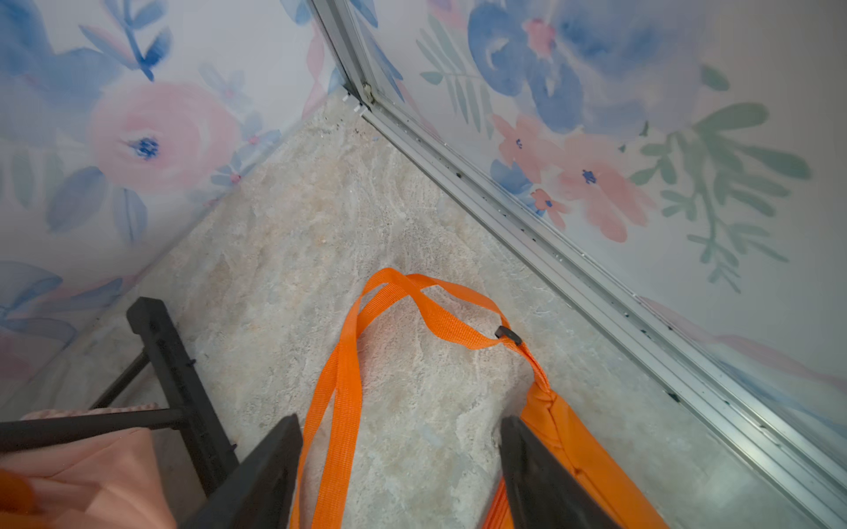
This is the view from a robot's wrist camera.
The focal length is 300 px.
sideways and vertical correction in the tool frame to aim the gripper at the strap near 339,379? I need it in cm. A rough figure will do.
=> 6 to the left / 12 down
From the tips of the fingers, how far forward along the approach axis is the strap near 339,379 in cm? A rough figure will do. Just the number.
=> 14
